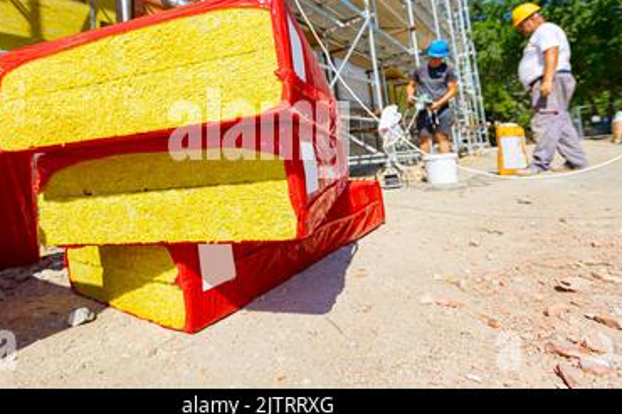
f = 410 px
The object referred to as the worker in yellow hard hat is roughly 1.74 m long.
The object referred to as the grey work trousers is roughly 1.01 m long.
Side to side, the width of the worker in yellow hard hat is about 0.48 m.
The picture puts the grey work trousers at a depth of 4.28 m.
